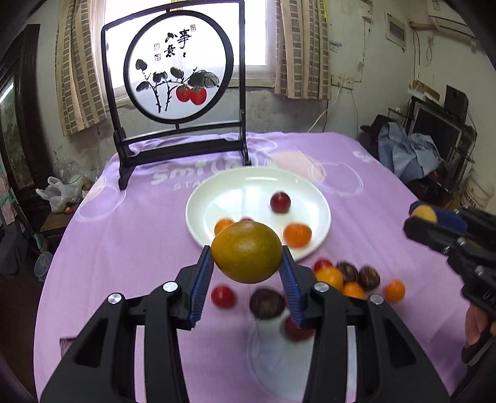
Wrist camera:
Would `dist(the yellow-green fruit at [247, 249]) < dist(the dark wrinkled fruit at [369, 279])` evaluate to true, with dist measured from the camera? Yes.
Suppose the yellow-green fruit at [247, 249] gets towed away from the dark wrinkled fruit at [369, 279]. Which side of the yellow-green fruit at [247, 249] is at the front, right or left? Left.
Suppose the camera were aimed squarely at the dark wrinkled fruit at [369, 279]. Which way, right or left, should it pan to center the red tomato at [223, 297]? Left.
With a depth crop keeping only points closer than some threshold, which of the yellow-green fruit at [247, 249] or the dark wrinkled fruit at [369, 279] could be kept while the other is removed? The yellow-green fruit.
